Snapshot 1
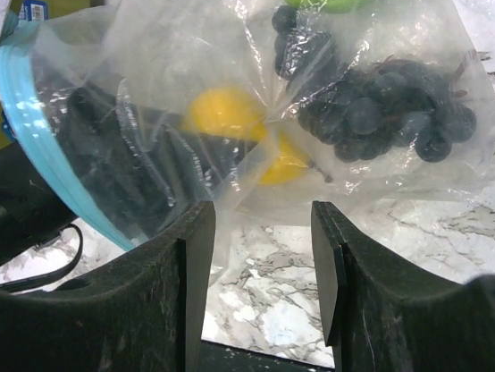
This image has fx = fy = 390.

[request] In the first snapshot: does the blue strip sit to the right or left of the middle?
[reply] left
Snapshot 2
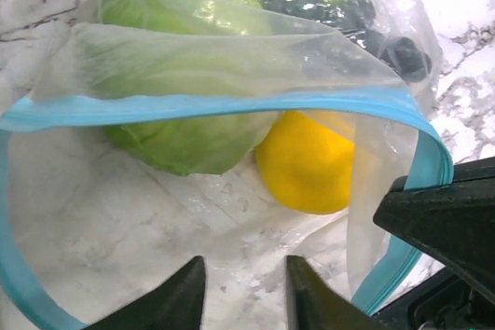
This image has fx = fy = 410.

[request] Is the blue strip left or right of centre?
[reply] right
